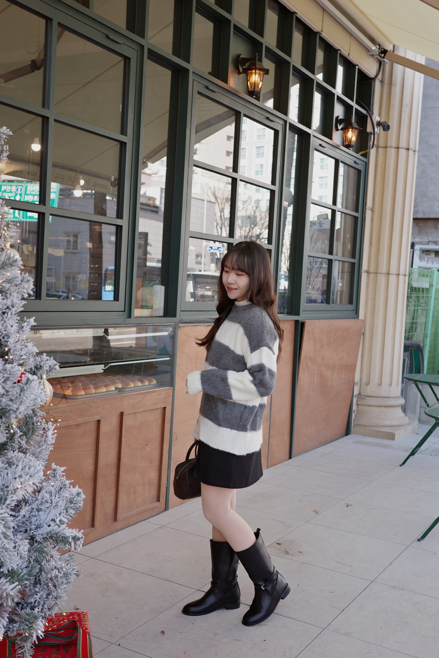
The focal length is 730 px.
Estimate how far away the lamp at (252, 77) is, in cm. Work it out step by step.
Edge pixels: (238, 54), (259, 95)
Physical span ≈ 30.5 cm
Apparent span = √((259 - 238)² + (95 - 54)²) = 46 px
Depth = focal length · physical span / apparent span = 730 · 30.5 / 46 = 484.0 cm
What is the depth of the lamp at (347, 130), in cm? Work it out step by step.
Edge pixels: (350, 117), (350, 148)
Physical span ≈ 26.5 cm
Apparent span = 148 - 117 = 31 px
Depth = focal length · physical span / apparent span = 730 · 26.5 / 31 = 624.0 cm
